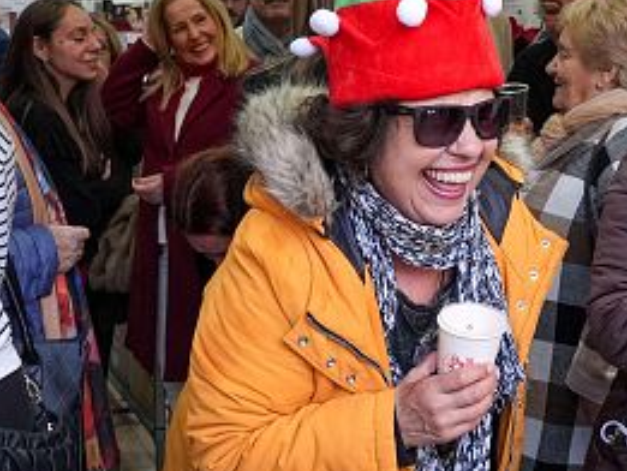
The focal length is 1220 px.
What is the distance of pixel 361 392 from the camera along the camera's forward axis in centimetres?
160

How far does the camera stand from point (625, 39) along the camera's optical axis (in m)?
2.59

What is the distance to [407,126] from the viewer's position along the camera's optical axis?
163 centimetres

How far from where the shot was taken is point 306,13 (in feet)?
8.63

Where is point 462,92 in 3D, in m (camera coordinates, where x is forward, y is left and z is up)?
(1.63, -0.20, 0.19)

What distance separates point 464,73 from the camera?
1.62 metres

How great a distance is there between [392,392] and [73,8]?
310 centimetres

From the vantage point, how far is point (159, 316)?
163 inches

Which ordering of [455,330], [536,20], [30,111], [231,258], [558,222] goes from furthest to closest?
[536,20] → [30,111] → [558,222] → [231,258] → [455,330]

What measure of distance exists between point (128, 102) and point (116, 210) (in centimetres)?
39

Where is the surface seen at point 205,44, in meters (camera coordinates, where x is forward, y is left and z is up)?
(4.02, 0.34, 0.62)

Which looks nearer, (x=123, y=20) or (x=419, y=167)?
(x=419, y=167)

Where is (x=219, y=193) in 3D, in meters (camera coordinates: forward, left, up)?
(2.51, 0.18, 0.09)

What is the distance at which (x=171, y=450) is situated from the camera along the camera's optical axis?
1.89m

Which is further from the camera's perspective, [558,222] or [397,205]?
[558,222]

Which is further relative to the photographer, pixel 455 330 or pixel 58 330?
pixel 58 330

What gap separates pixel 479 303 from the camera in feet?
5.36

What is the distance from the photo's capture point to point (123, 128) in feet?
14.7

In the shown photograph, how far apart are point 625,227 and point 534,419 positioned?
36.6 inches

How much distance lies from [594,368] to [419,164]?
2.66 feet

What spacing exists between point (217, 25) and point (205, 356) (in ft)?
8.25

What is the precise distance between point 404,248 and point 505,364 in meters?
0.24

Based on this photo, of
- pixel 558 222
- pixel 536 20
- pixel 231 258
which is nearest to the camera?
pixel 231 258
